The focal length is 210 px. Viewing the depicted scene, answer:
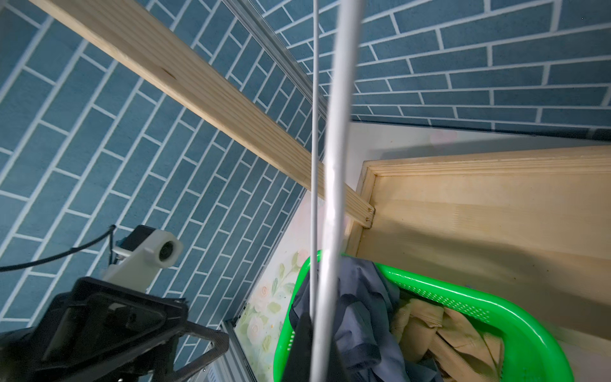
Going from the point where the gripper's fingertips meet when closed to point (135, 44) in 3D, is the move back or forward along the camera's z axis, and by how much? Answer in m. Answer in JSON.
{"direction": "forward", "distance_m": 0.080}

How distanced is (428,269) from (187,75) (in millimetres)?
449

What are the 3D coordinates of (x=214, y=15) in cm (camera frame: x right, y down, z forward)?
(-20.4, -36.7, 46.4)

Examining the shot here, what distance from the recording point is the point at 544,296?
0.965ft

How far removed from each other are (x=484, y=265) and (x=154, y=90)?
0.675 m

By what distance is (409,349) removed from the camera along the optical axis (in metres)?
0.084

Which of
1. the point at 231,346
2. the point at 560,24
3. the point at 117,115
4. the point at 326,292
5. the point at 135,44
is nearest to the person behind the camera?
the point at 326,292

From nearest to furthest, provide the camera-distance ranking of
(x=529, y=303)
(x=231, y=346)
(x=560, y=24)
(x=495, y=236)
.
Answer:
(x=560, y=24), (x=529, y=303), (x=495, y=236), (x=231, y=346)

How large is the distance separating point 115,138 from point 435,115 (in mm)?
672

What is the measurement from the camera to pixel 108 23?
0.162 meters

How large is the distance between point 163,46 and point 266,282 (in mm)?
582

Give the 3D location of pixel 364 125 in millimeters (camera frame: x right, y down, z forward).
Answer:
(166, -200, 638)

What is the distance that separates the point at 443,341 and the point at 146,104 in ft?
2.142

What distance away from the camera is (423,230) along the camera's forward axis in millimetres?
424

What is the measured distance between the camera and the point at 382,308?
320 mm

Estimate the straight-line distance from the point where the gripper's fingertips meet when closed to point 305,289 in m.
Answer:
0.340

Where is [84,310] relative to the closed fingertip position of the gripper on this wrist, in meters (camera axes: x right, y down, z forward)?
(-0.131, 0.010, 0.030)

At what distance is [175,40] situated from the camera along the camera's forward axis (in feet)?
0.638

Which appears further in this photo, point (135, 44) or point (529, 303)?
point (529, 303)

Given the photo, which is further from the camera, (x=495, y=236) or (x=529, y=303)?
(x=495, y=236)

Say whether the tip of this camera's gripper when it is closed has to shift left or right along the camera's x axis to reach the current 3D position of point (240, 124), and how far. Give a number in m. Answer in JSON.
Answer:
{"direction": "left", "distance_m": 0.080}

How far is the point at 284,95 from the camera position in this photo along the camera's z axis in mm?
622

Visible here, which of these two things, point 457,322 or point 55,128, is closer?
point 457,322

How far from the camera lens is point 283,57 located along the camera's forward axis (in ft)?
1.872

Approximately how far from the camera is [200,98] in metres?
0.218

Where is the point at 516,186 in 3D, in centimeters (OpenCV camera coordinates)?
(34.8, -1.8, 36.0)

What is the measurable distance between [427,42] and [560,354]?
411 mm
